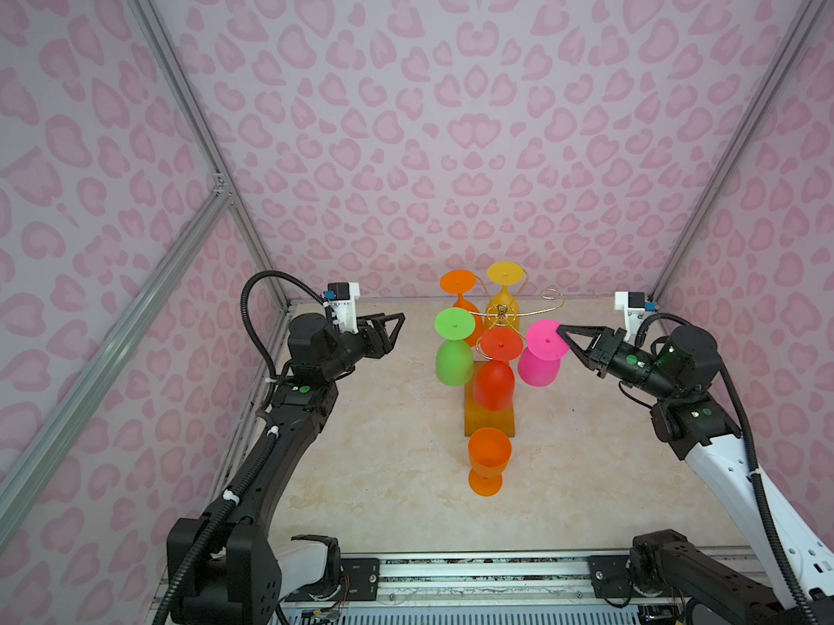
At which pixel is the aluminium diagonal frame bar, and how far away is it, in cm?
(37, 453), 50.6 cm
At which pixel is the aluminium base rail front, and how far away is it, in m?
(562, 579), 0.764 m
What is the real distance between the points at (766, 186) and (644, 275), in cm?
39.9
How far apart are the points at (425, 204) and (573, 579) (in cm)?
90.9
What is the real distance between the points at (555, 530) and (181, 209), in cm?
102.9
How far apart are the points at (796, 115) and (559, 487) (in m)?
0.888
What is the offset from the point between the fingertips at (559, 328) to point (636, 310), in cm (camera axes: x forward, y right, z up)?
-3.9, 11.4, 3.0
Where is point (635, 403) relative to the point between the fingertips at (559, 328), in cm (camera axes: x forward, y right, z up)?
-6.4, 10.1, -11.8
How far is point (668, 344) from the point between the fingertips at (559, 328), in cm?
17.8
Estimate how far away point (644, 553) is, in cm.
66.5
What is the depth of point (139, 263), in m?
0.716
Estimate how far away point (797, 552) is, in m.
0.410
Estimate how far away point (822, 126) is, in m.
0.715
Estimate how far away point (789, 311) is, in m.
0.800
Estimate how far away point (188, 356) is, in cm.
85.4
